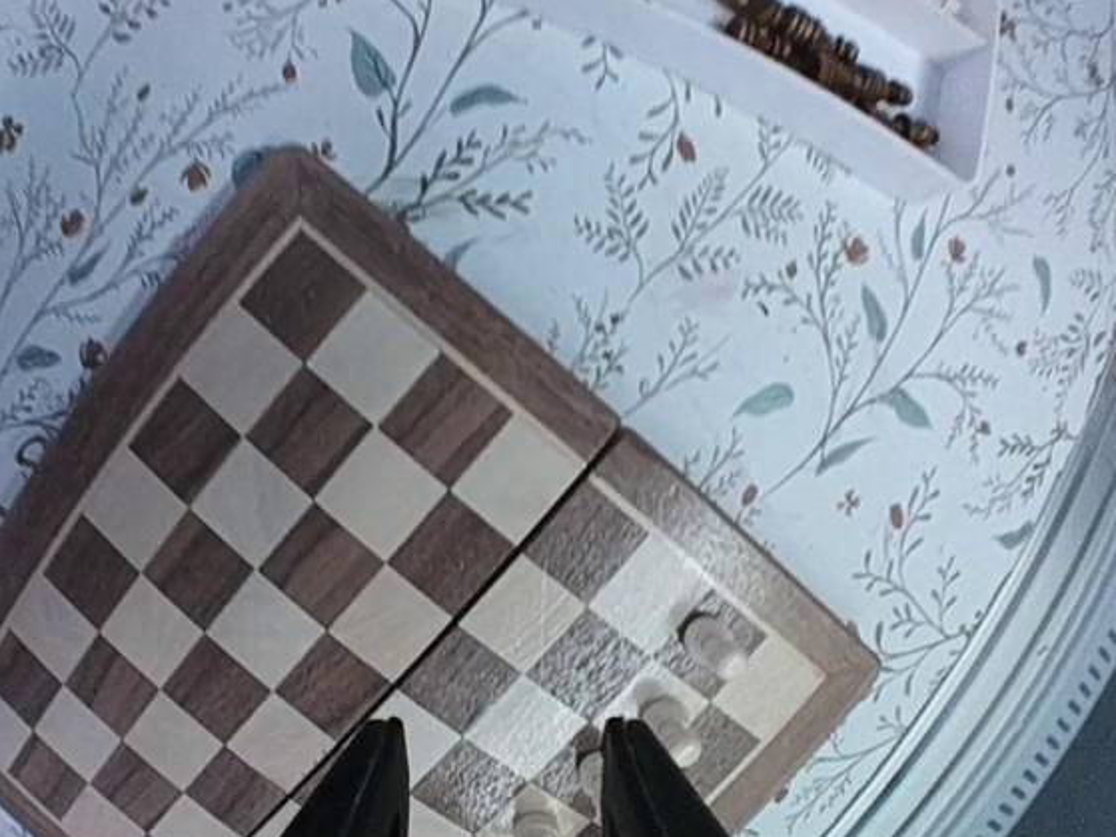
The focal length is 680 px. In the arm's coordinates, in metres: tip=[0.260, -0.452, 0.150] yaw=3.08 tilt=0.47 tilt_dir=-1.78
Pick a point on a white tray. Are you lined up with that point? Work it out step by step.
White tray: pixel (929, 48)
Spot straight below the gripper: (480, 579)
Offset right in the image ≈ 0.201 m
Offset up in the image ≈ 0.213 m
Image right, in the arm's axes = (cos(yaw), sin(yaw)) = (cos(3.08), sin(3.08)) = (-0.998, 0.062)
Image up, in the arm's axes = (-sin(yaw), cos(yaw)) = (-0.062, -0.998)
Move = offset right × image right + offset up × image up = 0.201 × (-0.998, 0.062) + 0.213 × (-0.062, -0.998) = (-0.214, -0.200) m
Goal = tip + move = (0.260, -0.452) + (-0.214, -0.200) = (0.046, -0.652) m
Distance to move = √((-0.214)² + (-0.200)²) = 0.293 m
Lined up (within 0.02 m)? 0.293 ≥ 0.02, so no
